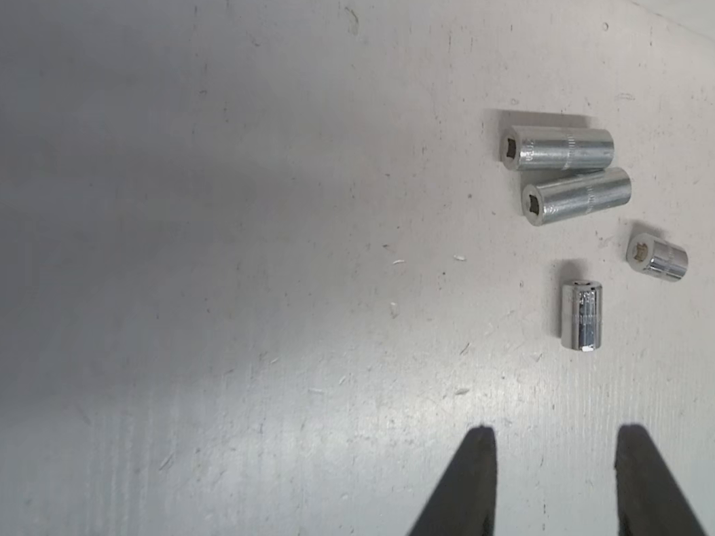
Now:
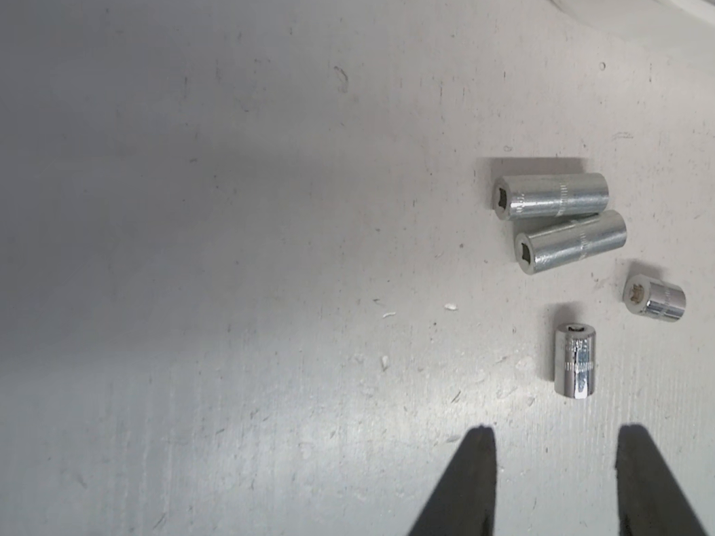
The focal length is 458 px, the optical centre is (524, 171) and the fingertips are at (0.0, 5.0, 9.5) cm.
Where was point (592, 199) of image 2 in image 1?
[598, 153]
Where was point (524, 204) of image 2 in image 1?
[533, 153]
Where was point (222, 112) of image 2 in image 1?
[231, 44]
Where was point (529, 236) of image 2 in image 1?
[538, 187]
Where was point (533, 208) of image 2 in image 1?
[541, 159]
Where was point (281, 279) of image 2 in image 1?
[291, 219]
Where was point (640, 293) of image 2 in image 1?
[644, 251]
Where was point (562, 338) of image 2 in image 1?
[569, 292]
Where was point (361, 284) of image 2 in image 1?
[371, 229]
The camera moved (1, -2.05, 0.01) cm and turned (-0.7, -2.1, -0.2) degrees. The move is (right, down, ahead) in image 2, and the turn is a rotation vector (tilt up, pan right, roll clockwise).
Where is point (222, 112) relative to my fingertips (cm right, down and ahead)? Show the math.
Match in image 1: (231, 44)
Lens distortion: small
With the camera's turn undone = (231, 44) rotated by (0.7, 2.1, 0.2) degrees = (254, 40)
Parallax in y = 40 - 112 = -72 px
Pixels from centre = 40 - 171 = -131 px
Depth = (focal length * move down - pixels from centre * move ahead) / parallax = (458 * (-2.05) - (-131) * 0.01) / (-72) = (-938.9 - (-1.31)) / (-72) = -937.59 / (-72) = 13.0 cm
Right of the camera = (x - centre x) * depth / focal length = (222 - 524) * 13.0 / 458 = -8.6 cm
Down from the camera = (y - centre y) * depth / focal length = (112 - 171) * 13.0 / 458 = -1.7 cm
Offset = (right, down, depth) - fingertips = (-8.6, -1.7, 13.0) - (0.0, 5.0, 9.5) = (-8.6, -6.7, 3.5) cm
Between the fingers? no
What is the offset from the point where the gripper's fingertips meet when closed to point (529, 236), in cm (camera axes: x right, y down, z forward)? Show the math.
Match in image 1: (538, 187)
Lens distortion: small
With the camera's turn undone = (538, 187) rotated by (0.7, 2.1, 0.2) degrees = (555, 182)
Parallax in y = 182 - 236 = -54 px
Pixels from centre = 182 - 171 = 11 px
Depth = (focal length * move down - pixels from centre * move ahead) / parallax = (458 * (-2.05) - 11 * 0.01) / (-54) = (-938.9 - 0.11) / (-54) = -939.01 / (-54) = 17.4 cm
Right of the camera ≈ 0.2 cm
Down from the camera ≈ 2.3 cm
Offset = (right, down, depth) - fingertips = (0.2, 2.3, 17.4) - (0.0, 5.0, 9.5) = (0.2, -2.7, 7.9) cm
Between the fingers? no
